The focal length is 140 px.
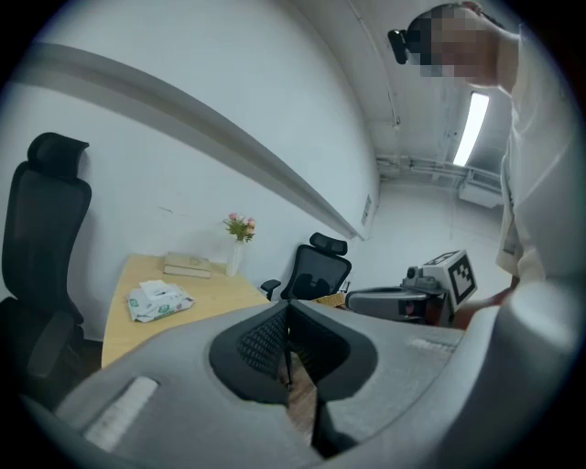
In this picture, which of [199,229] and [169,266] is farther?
[199,229]

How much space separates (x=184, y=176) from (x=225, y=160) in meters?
0.249

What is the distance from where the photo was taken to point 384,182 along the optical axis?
3047 mm

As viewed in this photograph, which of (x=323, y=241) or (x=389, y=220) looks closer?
(x=323, y=241)

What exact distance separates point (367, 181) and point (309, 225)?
1.616m

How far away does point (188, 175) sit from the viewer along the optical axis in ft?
1.917

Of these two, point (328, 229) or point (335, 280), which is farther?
point (328, 229)

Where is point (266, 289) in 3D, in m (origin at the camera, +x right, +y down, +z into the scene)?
(-0.173, 0.393, 0.912)

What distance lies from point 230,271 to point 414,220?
11.578 ft

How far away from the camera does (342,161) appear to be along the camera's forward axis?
4.518 feet

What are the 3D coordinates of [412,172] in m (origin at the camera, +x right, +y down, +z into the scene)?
(2.667, -1.329, 2.334)

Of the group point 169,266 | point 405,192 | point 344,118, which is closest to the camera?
point 169,266

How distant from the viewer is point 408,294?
144 mm

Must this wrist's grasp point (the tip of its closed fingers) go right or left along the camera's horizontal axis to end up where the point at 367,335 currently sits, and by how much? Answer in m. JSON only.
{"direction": "right", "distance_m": 0.027}

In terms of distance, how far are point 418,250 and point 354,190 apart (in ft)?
6.762

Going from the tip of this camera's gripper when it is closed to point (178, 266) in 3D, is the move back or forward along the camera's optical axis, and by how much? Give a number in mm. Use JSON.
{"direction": "forward", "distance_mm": 389}

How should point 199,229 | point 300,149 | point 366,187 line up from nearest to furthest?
point 199,229
point 300,149
point 366,187

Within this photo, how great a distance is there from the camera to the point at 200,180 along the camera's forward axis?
2.097ft

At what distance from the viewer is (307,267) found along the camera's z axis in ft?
4.154

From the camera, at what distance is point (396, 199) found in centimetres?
277.6

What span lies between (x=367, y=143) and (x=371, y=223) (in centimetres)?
174.3

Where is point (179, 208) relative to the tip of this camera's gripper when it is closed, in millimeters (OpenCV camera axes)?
(-584, -179, 483)

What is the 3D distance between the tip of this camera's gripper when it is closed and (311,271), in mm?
1188

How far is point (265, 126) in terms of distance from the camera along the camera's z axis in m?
0.654

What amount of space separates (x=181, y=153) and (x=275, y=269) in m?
1.079

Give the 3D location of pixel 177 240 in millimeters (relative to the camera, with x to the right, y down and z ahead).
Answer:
(-609, 42, 610)

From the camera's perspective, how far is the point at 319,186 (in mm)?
1139
